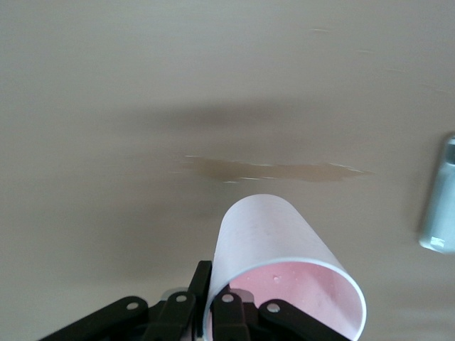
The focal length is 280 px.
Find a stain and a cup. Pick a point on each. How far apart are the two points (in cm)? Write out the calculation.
Stain: pixel (277, 170), depth ≈ 40.8 cm
Cup: pixel (274, 238), depth ≈ 13.4 cm
Gap in the image plane ≈ 6.1 cm
Depth gap = 40.8 - 13.4 = 27.4 cm
Distance = √(gap in the image plane² + depth gap²) = √(6.1² + 27.4²) = 28.1 cm
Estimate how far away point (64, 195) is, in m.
0.40
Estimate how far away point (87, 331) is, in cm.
9.5
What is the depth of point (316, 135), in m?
0.39
